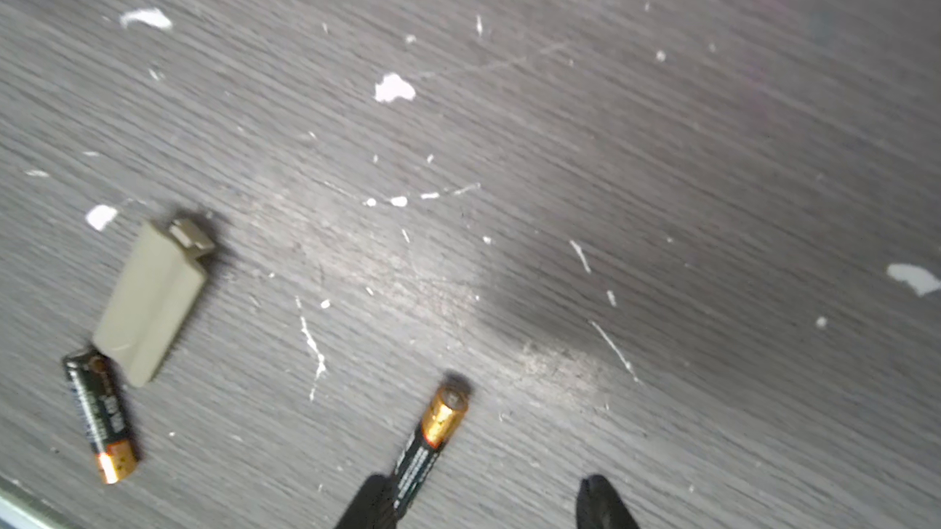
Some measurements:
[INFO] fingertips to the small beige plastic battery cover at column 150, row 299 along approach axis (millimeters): 64
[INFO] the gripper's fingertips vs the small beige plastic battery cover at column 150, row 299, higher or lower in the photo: lower
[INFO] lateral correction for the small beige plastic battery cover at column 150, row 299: left
